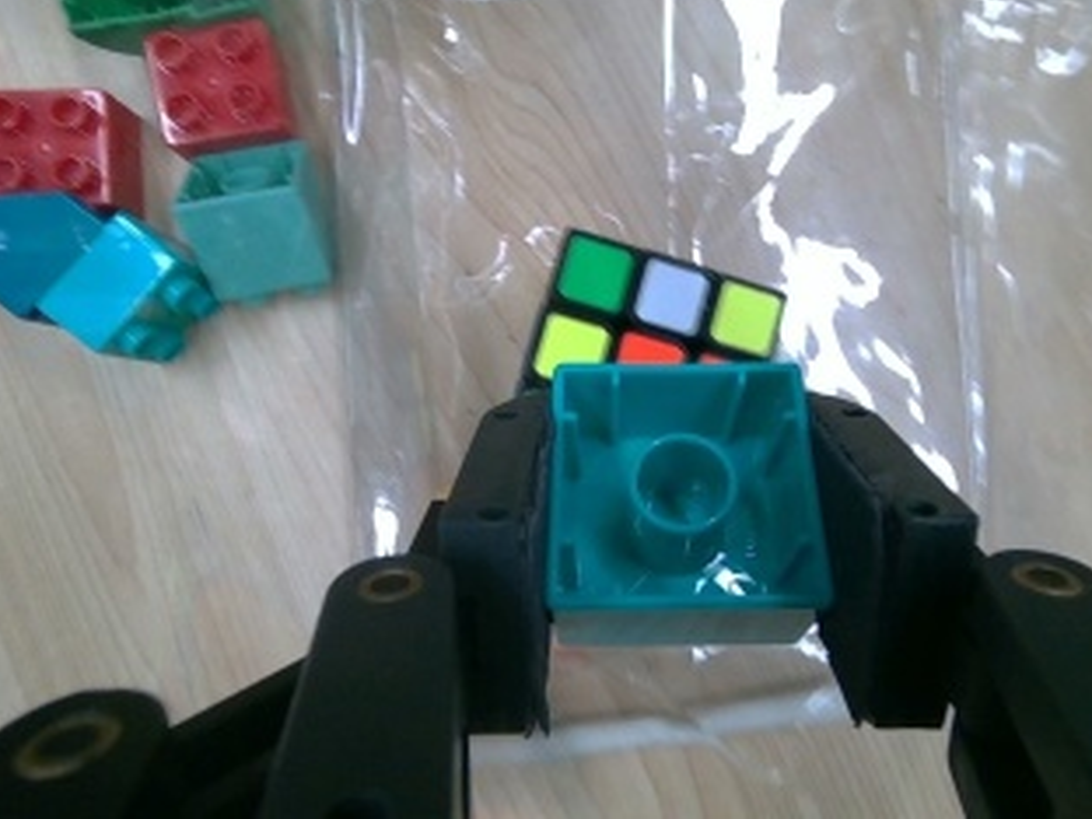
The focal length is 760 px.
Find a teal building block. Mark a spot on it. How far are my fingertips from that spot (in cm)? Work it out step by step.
Where the fingertips would meet: pixel (671, 443), depth ~ 11.2 cm
Teal building block: pixel (131, 295), depth ~ 19.0 cm
Ahead = object depth - fingertip depth = 19.0 - 11.2 = 7.8 cm
Right of the fingertips ~ -12.9 cm
Down from the fingertips ~ -3.2 cm
Distance = sqrt(ahead**2 + right**2 + down**2) = sqrt(7.8**2 + (-12.9)**2 + (-3.2)**2) = 15.4 cm
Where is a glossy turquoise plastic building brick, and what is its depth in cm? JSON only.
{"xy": [687, 561], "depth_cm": 8.8}
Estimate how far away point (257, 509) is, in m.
0.223
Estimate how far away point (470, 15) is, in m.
0.233
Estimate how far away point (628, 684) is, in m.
0.234
